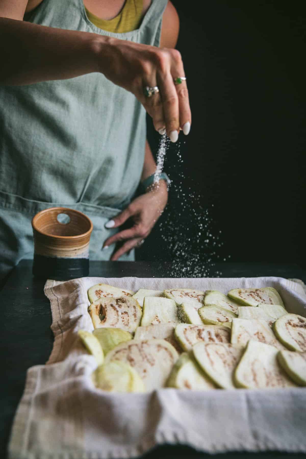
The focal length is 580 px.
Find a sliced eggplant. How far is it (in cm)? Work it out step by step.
Pixel: (147, 360)
Endpoints: (113, 349), (171, 368)
Span in the image = √((171 − 113)² + (368 − 349)²) = 61 px
True span ≈ 7.1 cm
Distance = focal length × true span ÷ span in the image = 580 × 7.1 ÷ 61 = 67.5 cm
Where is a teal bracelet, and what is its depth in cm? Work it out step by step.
Pixel: (152, 180)
Endpoints: (141, 183), (168, 177)
Span in the image = √((168 − 141)² + (183 − 177)²) = 28 px
True span ≈ 5.9 cm
Distance = focal length × true span ÷ span in the image = 580 × 5.9 ÷ 28 = 122.2 cm
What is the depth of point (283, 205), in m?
1.408
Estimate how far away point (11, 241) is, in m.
1.020
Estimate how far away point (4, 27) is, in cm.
85.5
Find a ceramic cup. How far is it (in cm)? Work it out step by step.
Pixel: (61, 243)
Endpoints: (61, 207), (61, 279)
Span in the image = 279 − 207 = 72 px
True span ≈ 11.3 cm
Distance = focal length × true span ÷ span in the image = 580 × 11.3 ÷ 72 = 91.0 cm
